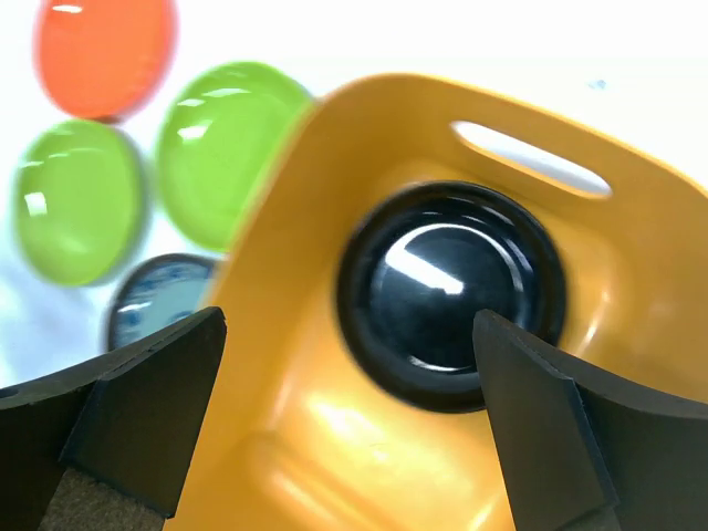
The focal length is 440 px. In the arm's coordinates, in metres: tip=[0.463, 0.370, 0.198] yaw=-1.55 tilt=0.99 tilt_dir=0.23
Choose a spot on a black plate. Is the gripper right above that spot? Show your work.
Black plate: at (448, 293)
Where the gripper would land: (425, 310)
Gap right in the picture ~ 0.015 m
Gap up in the picture ~ 0.012 m
Picture right, in the arm's axes = (cos(yaw), sin(yaw)) = (cos(-1.55), sin(-1.55)) = (0.021, -1.000)
Picture up, in the arm's axes = (-sin(yaw), cos(yaw)) = (1.000, 0.021)
Move = gap right * picture right + gap up * picture up = 0.015 * (0.021, -1.000) + 0.012 * (1.000, 0.021) = (0.012, -0.015) m
Target = tip + move = (0.463, 0.370) + (0.012, -0.015) = (0.475, 0.355) m
Length of the move = sqrt(0.012**2 + (-0.015)**2) = 0.019 m
Lined up (within 0.02 m)? 0.019 < 0.02, so yes
